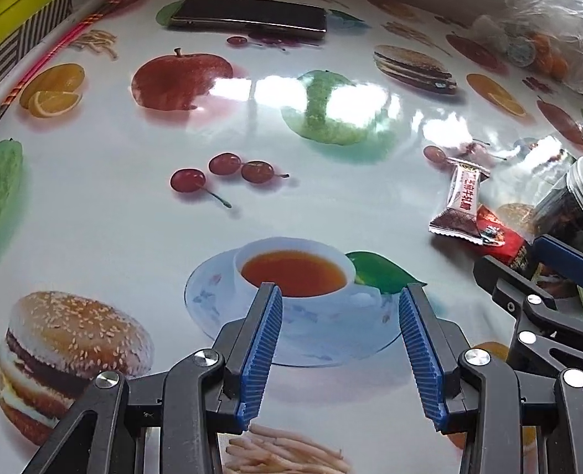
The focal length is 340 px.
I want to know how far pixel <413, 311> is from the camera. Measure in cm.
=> Measured from the camera, pixel <413, 311> is 9.7 centimeters away.
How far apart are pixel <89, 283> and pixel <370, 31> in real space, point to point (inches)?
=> The distance of pixel <89, 283> from pixel <370, 31> is about 14.5 inches.
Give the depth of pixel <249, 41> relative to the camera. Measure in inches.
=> In camera coordinates, pixel <249, 41> has a depth of 10.9 inches.
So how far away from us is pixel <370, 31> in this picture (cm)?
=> The depth of pixel <370, 31> is 33.1 centimeters.
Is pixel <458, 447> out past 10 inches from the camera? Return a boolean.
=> False
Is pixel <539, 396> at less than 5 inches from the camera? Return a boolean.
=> True
